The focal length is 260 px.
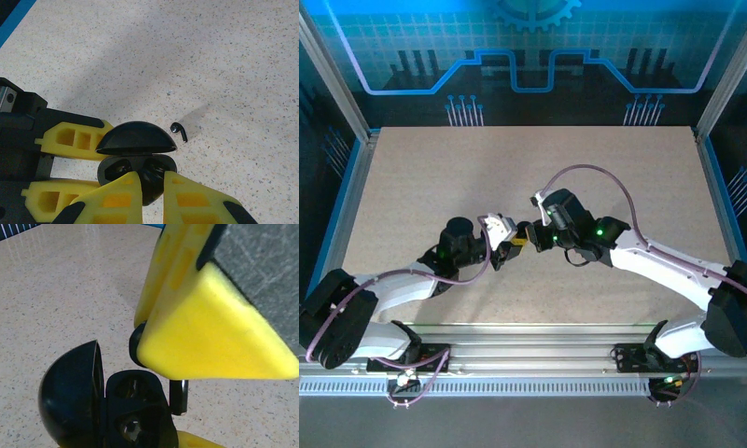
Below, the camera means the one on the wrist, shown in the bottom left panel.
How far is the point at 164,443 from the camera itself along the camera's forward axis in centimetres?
6.7

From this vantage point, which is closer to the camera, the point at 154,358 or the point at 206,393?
the point at 154,358

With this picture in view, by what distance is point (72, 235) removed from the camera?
0.604m

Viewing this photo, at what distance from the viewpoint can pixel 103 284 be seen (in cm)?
44.2

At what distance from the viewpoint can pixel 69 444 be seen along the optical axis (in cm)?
6.0

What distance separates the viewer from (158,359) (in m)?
0.068

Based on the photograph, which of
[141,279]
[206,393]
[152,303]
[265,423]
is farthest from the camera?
[141,279]

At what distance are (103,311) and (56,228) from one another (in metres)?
0.377

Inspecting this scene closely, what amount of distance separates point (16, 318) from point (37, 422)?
0.181 m

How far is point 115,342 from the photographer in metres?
0.332

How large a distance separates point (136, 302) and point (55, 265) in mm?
193

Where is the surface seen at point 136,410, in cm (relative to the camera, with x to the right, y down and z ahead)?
(-0.4, 2.3, 7.7)

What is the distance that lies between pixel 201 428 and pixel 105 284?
292mm

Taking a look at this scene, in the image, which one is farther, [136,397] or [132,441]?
[136,397]

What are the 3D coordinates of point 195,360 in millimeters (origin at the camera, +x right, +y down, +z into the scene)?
(11, 6, 64)

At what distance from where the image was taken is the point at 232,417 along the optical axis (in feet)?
0.835

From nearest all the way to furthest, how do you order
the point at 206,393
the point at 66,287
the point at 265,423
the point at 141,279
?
the point at 265,423, the point at 206,393, the point at 66,287, the point at 141,279

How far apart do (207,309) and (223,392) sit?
0.247m

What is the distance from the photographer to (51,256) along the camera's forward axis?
1.694 ft

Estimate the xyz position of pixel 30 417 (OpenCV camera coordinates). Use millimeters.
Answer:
(-117, 80, 244)

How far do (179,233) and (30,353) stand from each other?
28.6 cm

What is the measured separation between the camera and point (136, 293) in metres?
0.423

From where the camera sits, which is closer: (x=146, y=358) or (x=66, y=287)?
(x=146, y=358)
